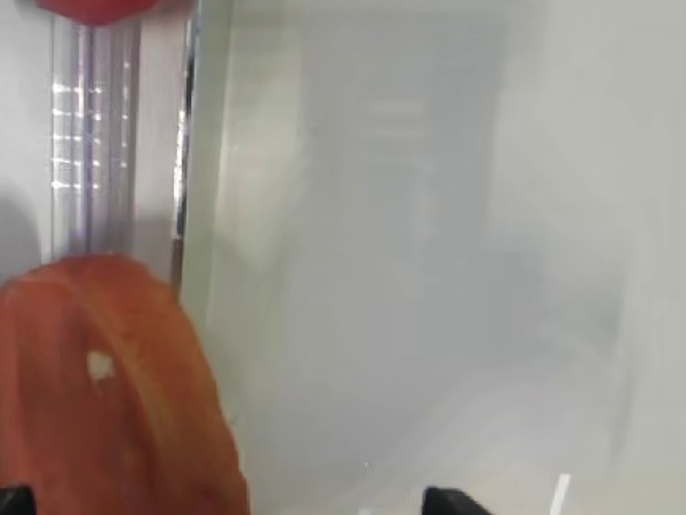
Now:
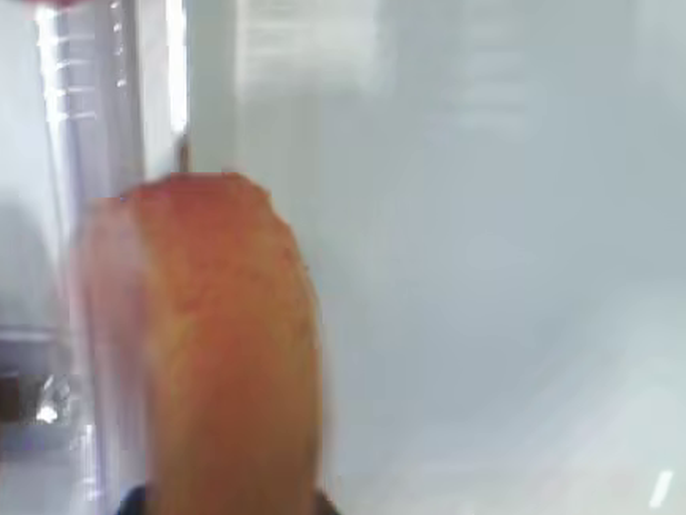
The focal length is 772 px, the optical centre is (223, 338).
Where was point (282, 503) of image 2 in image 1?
moved
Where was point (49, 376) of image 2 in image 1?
moved
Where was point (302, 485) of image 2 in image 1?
moved
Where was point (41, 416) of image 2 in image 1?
hidden
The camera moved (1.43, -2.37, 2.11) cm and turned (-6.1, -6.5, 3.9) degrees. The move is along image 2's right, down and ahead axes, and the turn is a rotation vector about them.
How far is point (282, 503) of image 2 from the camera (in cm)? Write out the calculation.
Match in image 1: it moved, so can't triangulate
Depth by eye ≈ 7.9 cm
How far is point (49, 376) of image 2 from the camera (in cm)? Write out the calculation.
Match in image 1: it moved, so can't triangulate
Depth by eye ≈ 20.3 cm
